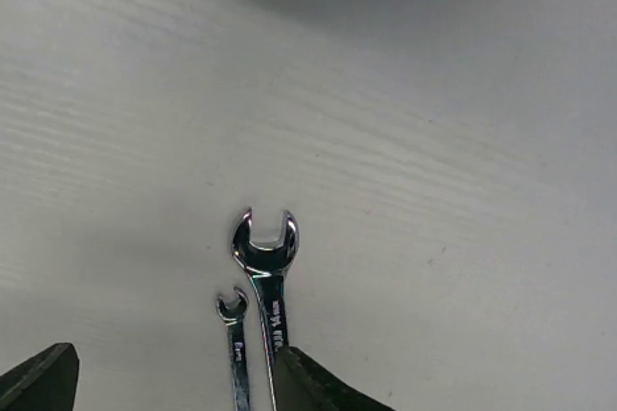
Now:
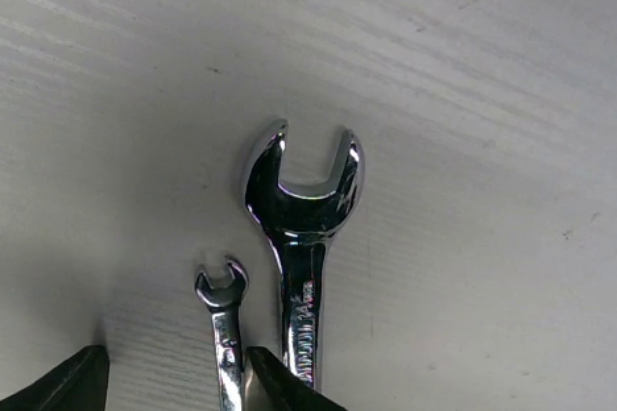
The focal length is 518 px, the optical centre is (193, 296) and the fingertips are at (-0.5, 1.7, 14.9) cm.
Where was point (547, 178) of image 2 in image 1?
[408, 229]
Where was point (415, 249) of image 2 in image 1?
[338, 277]
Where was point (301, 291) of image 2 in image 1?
[271, 307]
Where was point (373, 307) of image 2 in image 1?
[319, 316]
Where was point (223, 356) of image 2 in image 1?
[233, 354]
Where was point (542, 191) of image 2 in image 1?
[407, 237]
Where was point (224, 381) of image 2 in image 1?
[235, 374]
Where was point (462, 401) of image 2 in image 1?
[393, 383]
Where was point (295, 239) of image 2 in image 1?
[263, 274]
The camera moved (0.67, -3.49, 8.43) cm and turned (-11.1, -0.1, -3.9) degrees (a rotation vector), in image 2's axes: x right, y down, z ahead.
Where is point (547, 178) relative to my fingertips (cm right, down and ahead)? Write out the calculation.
In image 1: (408, 229)
Lens distortion: small
With the camera's turn undone = (408, 229) rotated by (11.1, 0.1, 3.9) degrees = (426, 139)
Disparity in x = 426 − 547 = -121 px
Pixels from centre = 426 − 193 = 233 px
Depth = (focal length × move right − pixels from centre × move ahead) ÷ disparity = (518 × 0.67 − 233 × 8.43) ÷ (-121) = (347.06 − 1964.19) ÷ (-121) = -1617.13 ÷ (-121) = 13.4 cm
Right of the camera = (x − centre x) × depth ÷ focal length = (547 − 193) × 13.4 ÷ 518 = 9.2 cm
Down from the camera = (y − centre y) × depth ÷ focal length = (178 − 296) × 13.4 ÷ 518 = -3.1 cm
From the fingertips = (right, down, depth) − fingertips = (9.2, -3.1, 13.4) − (-0.5, 1.7, 14.9) = (9.7, -4.8, -1.5) cm
Between the fingers? no
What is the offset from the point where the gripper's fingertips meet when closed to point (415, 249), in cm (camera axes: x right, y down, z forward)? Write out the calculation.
In image 1: (338, 277)
Lens distortion: small
With the camera's turn undone = (338, 277) rotated by (11.1, 0.1, 3.9) degrees = (347, 185)
Disparity in x = 347 − 415 = -68 px
Pixels from centre = 347 − 193 = 154 px
Depth = (focal length × move right − pixels from centre × move ahead) ÷ disparity = (518 × 0.67 − 154 × 8.43) ÷ (-68) = (347.06 − 1298.22) ÷ (-68) = -951.16 ÷ (-68) = 14.0 cm
Right of the camera = (x − centre x) × depth ÷ focal length = (415 − 193) × 14.0 ÷ 518 = 6.0 cm
Down from the camera = (y − centre y) × depth ÷ focal length = (249 − 296) × 14.0 ÷ 518 = -1.3 cm
From the fingertips = (right, down, depth) − fingertips = (6.0, -1.3, 14.0) − (-0.5, 1.7, 14.9) = (6.5, -3.0, -0.9) cm
Between the fingers? no
